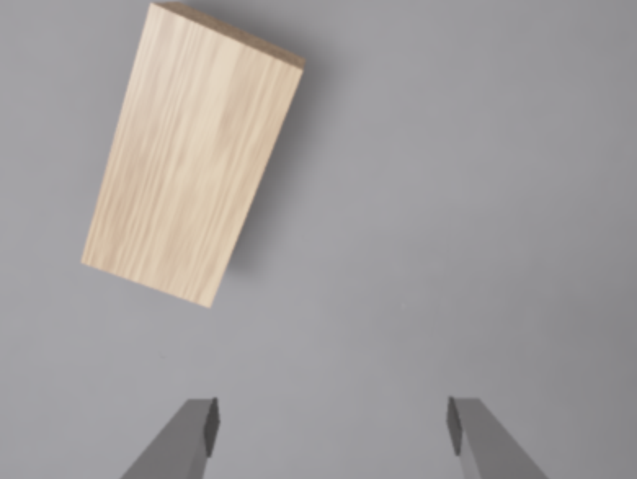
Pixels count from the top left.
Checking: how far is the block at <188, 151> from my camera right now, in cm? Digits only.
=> 22.9
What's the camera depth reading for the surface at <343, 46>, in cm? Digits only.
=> 25.1
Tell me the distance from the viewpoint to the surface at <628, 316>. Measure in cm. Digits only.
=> 30.6
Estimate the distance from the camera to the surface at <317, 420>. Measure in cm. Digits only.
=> 33.9
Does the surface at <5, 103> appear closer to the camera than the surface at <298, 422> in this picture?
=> Yes.
